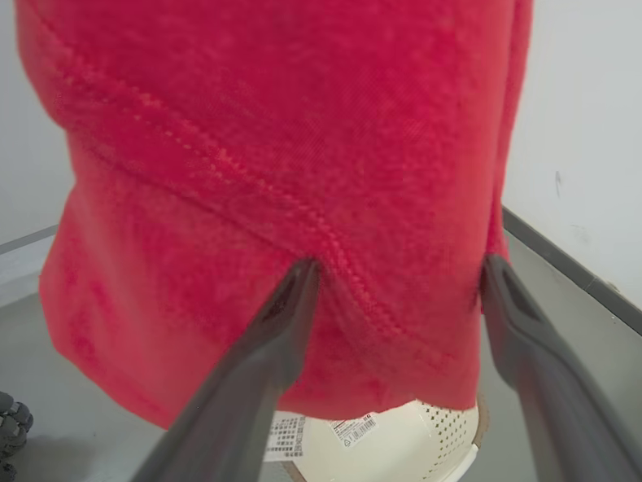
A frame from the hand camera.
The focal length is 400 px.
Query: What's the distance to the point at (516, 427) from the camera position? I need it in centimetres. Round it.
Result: 61 cm
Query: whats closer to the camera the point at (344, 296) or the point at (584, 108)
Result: the point at (344, 296)
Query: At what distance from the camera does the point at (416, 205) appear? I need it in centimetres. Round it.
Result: 11 cm
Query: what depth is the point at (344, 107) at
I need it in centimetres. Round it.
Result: 10 cm
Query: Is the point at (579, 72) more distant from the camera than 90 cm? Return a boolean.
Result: false
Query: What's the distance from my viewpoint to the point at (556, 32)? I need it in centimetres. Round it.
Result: 63 cm
